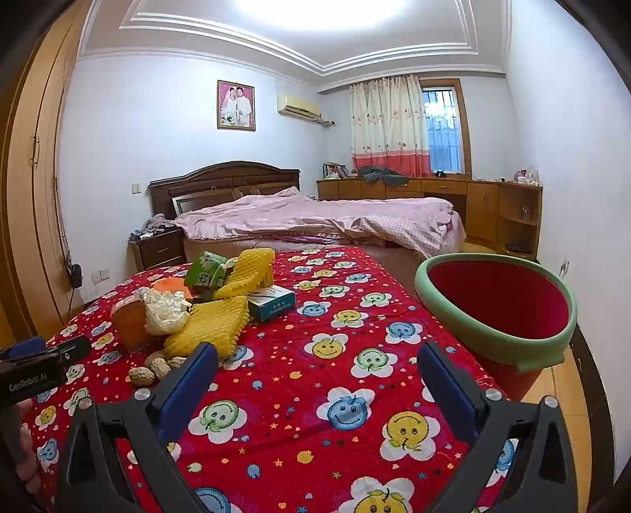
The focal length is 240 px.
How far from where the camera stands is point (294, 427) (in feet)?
0.422

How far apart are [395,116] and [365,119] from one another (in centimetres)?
49.8

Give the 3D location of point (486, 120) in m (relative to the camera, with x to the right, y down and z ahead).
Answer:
(2.282, -2.061, 2.156)

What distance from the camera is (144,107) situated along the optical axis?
1.437m

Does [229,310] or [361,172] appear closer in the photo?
[229,310]

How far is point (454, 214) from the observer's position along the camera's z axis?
5.851 ft

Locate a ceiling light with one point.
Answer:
[319, 10]

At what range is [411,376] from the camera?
6.27 inches

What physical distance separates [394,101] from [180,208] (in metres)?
3.230

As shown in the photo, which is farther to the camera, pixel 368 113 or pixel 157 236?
pixel 368 113

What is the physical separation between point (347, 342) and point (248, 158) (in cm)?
293.9

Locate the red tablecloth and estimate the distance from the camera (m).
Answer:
(315,394), 0.156 m

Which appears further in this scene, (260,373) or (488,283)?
(488,283)

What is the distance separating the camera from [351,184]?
3422 millimetres

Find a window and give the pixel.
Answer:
[441, 130]

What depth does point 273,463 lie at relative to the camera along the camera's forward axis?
0.340 feet

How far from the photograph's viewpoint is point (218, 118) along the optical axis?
2148mm

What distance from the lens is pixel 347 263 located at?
425 millimetres

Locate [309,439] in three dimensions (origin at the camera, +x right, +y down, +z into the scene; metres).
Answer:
(-0.004, 0.098, 0.120)

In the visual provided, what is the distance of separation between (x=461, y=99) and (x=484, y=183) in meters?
1.396
